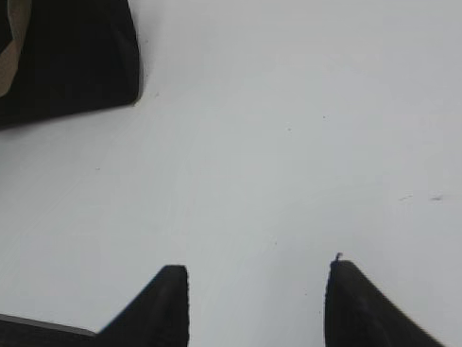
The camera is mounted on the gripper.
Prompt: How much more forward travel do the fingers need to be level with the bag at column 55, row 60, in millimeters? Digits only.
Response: 314

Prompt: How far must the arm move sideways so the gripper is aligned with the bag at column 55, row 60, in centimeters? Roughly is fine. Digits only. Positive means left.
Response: 17

